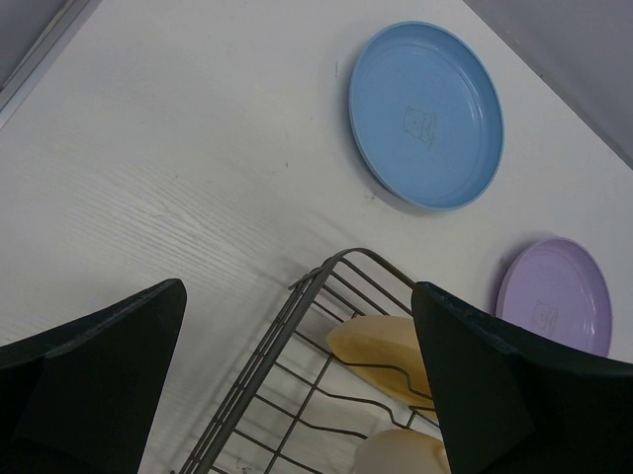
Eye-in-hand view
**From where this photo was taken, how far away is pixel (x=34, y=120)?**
282 millimetres

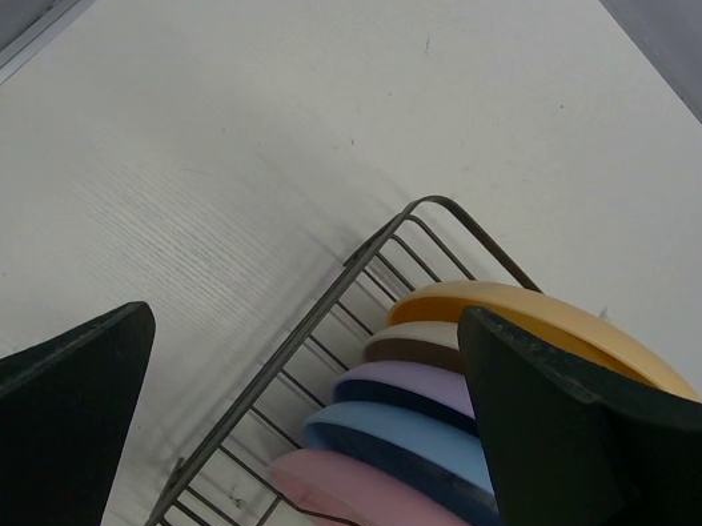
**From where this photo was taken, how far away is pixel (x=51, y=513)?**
93 millimetres

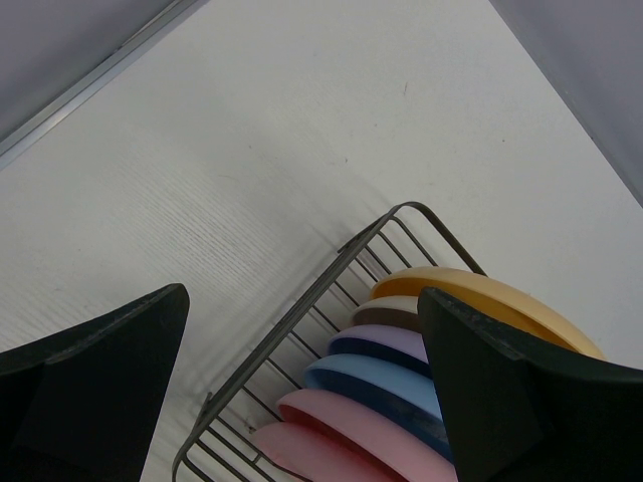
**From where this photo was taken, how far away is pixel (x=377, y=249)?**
400 millimetres

